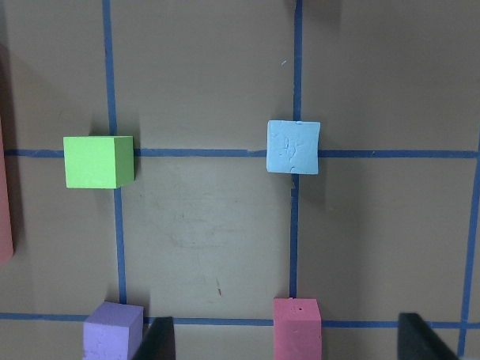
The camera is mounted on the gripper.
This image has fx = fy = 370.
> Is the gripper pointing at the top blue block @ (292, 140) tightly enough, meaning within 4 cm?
no
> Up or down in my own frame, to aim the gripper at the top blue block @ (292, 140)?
up
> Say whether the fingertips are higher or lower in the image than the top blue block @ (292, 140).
lower
